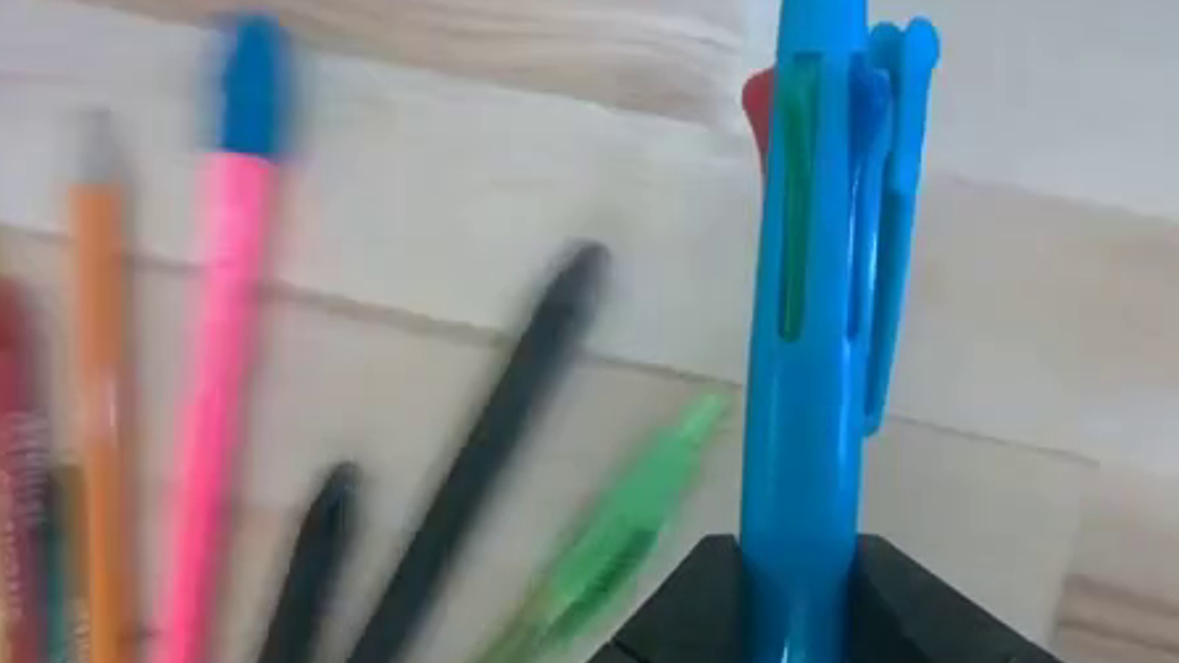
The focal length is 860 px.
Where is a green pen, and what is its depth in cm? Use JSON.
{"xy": [609, 545], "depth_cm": 15.9}
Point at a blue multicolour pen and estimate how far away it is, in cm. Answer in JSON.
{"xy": [848, 96], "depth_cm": 8.6}
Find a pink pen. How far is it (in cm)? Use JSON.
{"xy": [253, 82], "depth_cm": 15.4}
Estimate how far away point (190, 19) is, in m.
0.16
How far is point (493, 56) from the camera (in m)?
0.15
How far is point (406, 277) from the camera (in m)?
0.16
